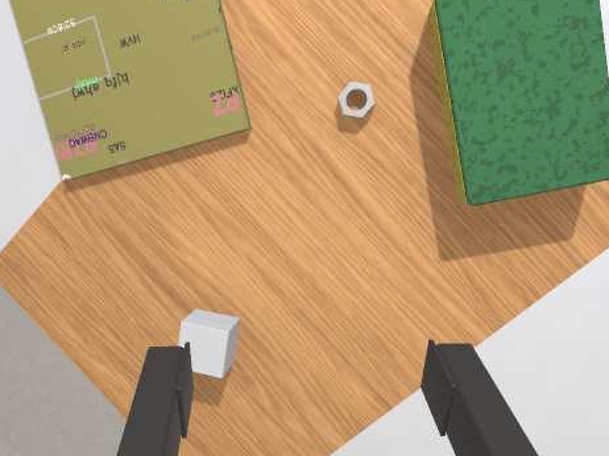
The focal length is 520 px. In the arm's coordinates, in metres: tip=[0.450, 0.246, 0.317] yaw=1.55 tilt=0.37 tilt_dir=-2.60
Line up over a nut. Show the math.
Nut: pixel (351, 90)
Spot straight below the gripper: (348, 230)
Offset right in the picture ≈ 0.001 m
Offset up in the picture ≈ 0.085 m
Picture right, in the arm's axes = (cos(yaw), sin(yaw)) = (cos(1.55), sin(1.55)) = (0.021, 1.000)
Picture up, in the arm's axes = (-sin(yaw), cos(yaw)) = (-1.000, 0.021)
Move = offset right × picture right + offset up × picture up = 0.001 × (0.021, 1.000) + 0.085 × (-1.000, 0.021) = (-0.085, 0.003) m
Goal = tip + move = (0.450, 0.246) + (-0.085, 0.003) = (0.365, 0.249) m
Distance to move = √((-0.085)² + 0.003²) = 0.085 m
Already lined up (within 0.02 m)? 0.085 ≥ 0.02, so no
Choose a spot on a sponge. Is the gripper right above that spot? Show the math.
Sponge: pixel (525, 81)
Spot straight below the gripper: (348, 230)
Offset right in the picture ≈ 0.089 m
Offset up in the picture ≈ 0.082 m
Picture right, in the arm's axes = (cos(yaw), sin(yaw)) = (cos(1.55), sin(1.55)) = (0.021, 1.000)
Picture up, in the arm's axes = (-sin(yaw), cos(yaw)) = (-1.000, 0.021)
Move = offset right × picture right + offset up × picture up = 0.089 × (0.021, 1.000) + 0.082 × (-1.000, 0.021) = (-0.080, 0.091) m
Goal = tip + move = (0.450, 0.246) + (-0.080, 0.091) = (0.370, 0.337) m
Distance to move = √((-0.080)² + 0.091²) = 0.121 m
Lined up (within 0.02 m)? 0.121 ≥ 0.02, so no
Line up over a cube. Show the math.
Cube: pixel (210, 342)
Spot straight below the gripper: (348, 230)
Offset right in the picture ≈ -0.086 m
Offset up in the picture ≈ -0.069 m
Picture right, in the arm's axes = (cos(yaw), sin(yaw)) = (cos(1.55), sin(1.55)) = (0.021, 1.000)
Picture up, in the arm's axes = (-sin(yaw), cos(yaw)) = (-1.000, 0.021)
Move = offset right × picture right + offset up × picture up = -0.086 × (0.021, 1.000) + (-0.069) × (-1.000, 0.021) = (0.067, -0.087) m
Goal = tip + move = (0.450, 0.246) + (0.067, -0.087) = (0.517, 0.159) m
Distance to move = √(0.067² + (-0.087)²) = 0.110 m
Already lined up (within 0.02 m)? 0.110 ≥ 0.02, so no
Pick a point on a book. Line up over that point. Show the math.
Book: pixel (124, 52)
Spot straight below the gripper: (348, 230)
Offset right in the picture ≈ -0.143 m
Offset up in the picture ≈ 0.116 m
Picture right, in the arm's axes = (cos(yaw), sin(yaw)) = (cos(1.55), sin(1.55)) = (0.021, 1.000)
Picture up, in the arm's axes = (-sin(yaw), cos(yaw)) = (-1.000, 0.021)
Move = offset right × picture right + offset up × picture up = -0.143 × (0.021, 1.000) + 0.116 × (-1.000, 0.021) = (-0.119, -0.141) m
Goal = tip + move = (0.450, 0.246) + (-0.119, -0.141) = (0.331, 0.105) m
Distance to move = √((-0.119)² + (-0.141)²) = 0.185 m
Already lined up (within 0.02 m)? 0.185 ≥ 0.02, so no
